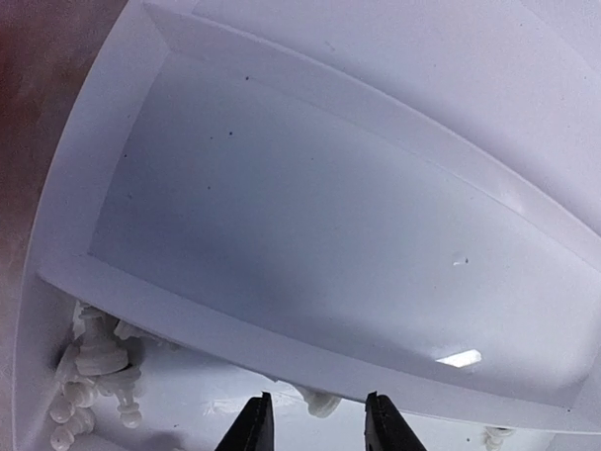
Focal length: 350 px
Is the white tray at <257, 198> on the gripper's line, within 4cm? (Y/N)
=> N
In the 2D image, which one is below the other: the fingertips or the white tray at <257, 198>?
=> the fingertips
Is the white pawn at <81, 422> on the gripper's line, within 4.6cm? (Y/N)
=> N
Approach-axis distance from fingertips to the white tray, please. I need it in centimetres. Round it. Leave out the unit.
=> 5
